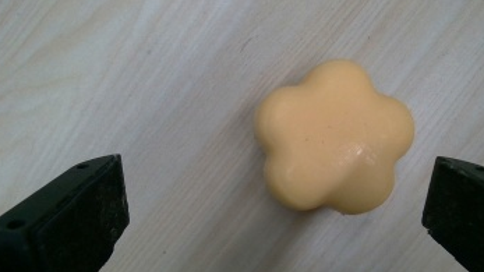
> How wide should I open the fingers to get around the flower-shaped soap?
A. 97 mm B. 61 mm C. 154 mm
B
